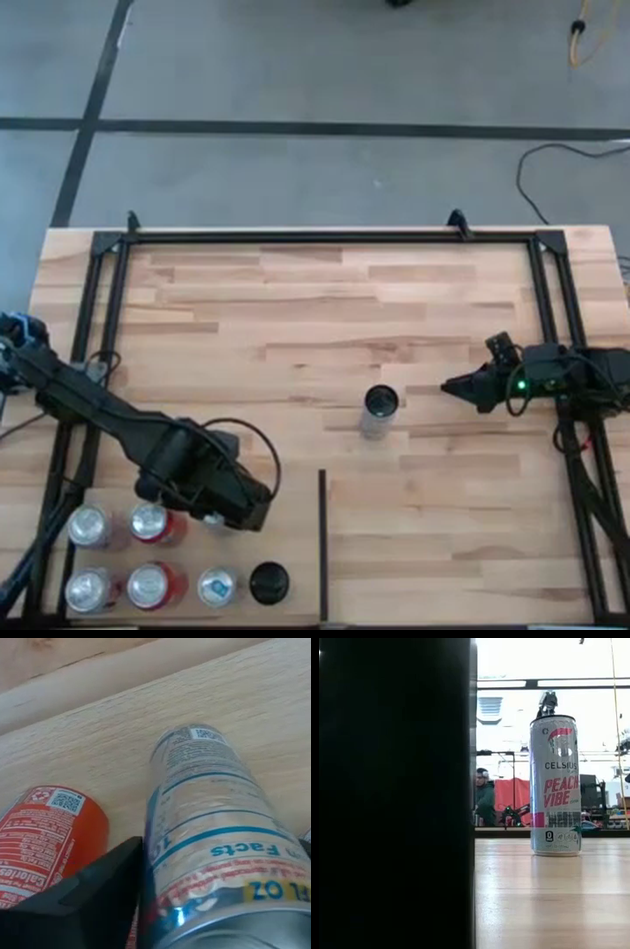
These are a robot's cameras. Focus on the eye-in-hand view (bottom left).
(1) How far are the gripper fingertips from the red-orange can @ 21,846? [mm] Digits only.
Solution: 83
